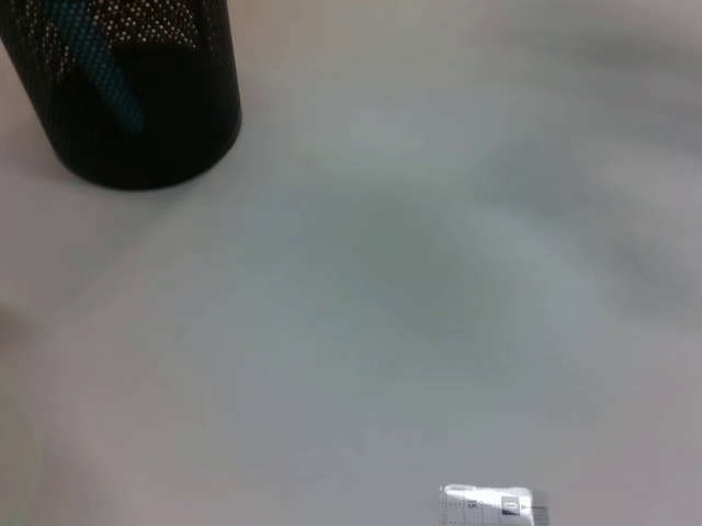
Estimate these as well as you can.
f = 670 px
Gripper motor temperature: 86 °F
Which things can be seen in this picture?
A black mesh cup with a blue item inside, and a clear, shiny piece with printed markings

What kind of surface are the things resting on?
A plain, pale grey surface

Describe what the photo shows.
A black mesh cup with a blue item in it stands at the top left of a mostly empty pale surface, with a shiny piece bearing printed markings at the bottom edge.

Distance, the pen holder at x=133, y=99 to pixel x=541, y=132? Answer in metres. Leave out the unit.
0.170

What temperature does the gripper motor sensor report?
86 °F

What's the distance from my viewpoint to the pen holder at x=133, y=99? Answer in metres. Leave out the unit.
0.234

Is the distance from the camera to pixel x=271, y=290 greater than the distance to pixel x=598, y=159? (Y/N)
N.

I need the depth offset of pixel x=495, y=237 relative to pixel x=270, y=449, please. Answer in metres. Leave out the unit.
0.047

